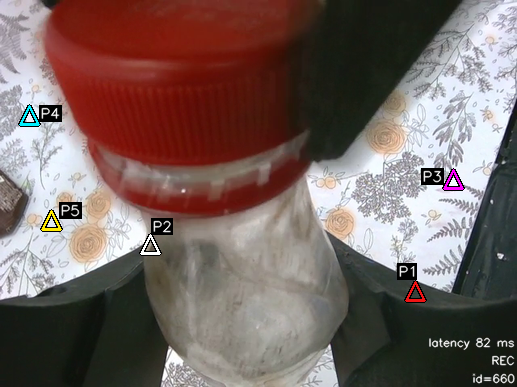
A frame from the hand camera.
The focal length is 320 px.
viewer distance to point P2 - 8.7 cm
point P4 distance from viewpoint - 37.1 cm
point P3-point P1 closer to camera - Point P1
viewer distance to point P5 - 33.2 cm
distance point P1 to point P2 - 6.9 cm
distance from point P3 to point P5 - 41.6 cm
